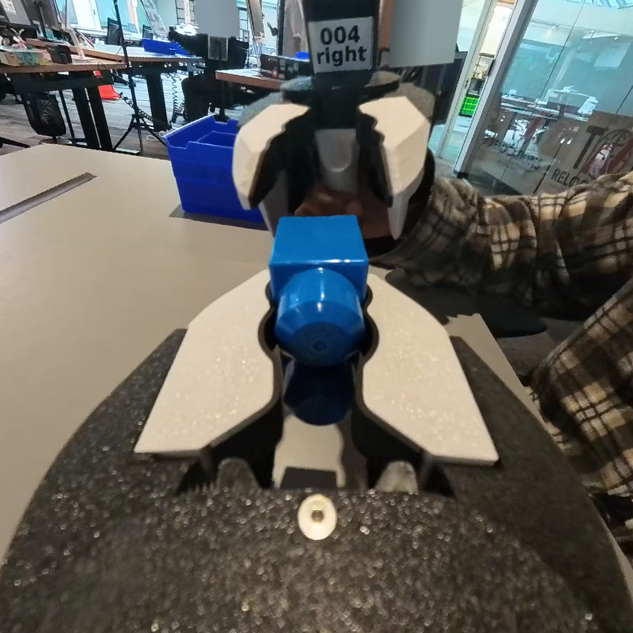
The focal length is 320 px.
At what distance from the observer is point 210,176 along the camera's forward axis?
427 millimetres

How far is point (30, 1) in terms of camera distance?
235.0 cm

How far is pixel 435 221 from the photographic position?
0.294 metres

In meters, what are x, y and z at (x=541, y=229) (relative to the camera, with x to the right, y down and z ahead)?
(0.252, -0.100, 0.346)

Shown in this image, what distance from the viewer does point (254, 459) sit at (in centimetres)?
7.6

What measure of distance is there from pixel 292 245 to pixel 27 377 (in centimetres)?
24.4

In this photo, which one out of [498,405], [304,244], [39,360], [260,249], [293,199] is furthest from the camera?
[260,249]

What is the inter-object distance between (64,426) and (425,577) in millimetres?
243

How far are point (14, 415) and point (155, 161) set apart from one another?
585 millimetres

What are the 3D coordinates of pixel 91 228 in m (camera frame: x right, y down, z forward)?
(-0.285, -0.113, 0.400)

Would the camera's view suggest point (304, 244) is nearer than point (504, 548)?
No

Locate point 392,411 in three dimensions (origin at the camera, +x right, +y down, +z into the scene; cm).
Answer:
(1.7, 2.1, 7.2)

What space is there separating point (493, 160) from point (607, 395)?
154.54 inches

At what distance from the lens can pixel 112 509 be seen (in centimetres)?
5.6

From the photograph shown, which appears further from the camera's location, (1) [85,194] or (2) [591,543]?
(1) [85,194]

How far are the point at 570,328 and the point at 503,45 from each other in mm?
4005

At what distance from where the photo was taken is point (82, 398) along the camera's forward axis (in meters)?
0.226

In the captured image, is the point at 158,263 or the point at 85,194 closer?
the point at 158,263

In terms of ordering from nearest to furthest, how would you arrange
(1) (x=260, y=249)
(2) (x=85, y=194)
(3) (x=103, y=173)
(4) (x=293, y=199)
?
(4) (x=293, y=199)
(1) (x=260, y=249)
(2) (x=85, y=194)
(3) (x=103, y=173)

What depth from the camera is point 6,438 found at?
200mm

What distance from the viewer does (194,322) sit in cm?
9.6

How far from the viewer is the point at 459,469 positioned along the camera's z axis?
62 millimetres

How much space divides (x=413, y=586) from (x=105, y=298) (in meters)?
0.342
